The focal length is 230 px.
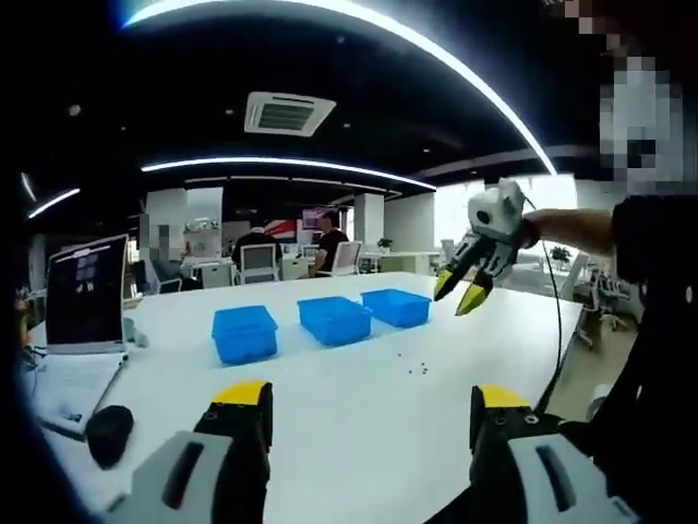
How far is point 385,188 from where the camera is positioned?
5.106m

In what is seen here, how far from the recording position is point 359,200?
5090 millimetres

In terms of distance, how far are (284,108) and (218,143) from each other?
1.421 metres

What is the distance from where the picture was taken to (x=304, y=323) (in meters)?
0.515

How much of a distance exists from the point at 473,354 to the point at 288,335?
1.222 ft

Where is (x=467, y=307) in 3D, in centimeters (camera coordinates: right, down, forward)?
(13.2, 3.3, 27.9)

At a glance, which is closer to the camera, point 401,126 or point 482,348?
point 482,348

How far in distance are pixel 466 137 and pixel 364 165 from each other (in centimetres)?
206.6

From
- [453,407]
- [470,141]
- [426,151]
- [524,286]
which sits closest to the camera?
[453,407]

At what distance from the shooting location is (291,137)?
8.893ft

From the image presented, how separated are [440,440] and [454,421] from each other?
1.37 inches

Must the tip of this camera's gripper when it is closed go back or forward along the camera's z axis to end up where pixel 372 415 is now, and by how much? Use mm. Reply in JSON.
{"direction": "forward", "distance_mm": 108}

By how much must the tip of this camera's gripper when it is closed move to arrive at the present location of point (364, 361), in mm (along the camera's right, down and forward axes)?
(1, 80, 238)

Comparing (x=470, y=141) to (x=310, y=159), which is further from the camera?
(x=310, y=159)

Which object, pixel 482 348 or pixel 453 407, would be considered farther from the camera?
pixel 482 348

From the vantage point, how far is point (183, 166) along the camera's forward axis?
287.7 cm

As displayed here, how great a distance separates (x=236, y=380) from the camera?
27.9 cm

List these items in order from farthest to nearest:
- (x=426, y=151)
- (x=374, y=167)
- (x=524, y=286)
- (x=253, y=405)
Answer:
(x=374, y=167), (x=426, y=151), (x=524, y=286), (x=253, y=405)

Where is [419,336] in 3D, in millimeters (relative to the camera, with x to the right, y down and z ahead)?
(112, 114, 464)

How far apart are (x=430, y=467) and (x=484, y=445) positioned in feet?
0.436

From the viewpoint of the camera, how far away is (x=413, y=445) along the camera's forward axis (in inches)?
7.15

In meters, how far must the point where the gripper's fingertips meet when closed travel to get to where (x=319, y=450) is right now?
0.129

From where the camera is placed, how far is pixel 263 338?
0.361m

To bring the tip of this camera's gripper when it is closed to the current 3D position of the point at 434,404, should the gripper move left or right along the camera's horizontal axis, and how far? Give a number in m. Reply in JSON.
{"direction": "right", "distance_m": 0.087}

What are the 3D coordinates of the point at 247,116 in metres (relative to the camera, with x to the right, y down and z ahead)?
(-1.294, -1.810, 1.774)

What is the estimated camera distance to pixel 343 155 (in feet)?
11.682

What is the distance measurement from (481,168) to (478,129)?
4.871 ft
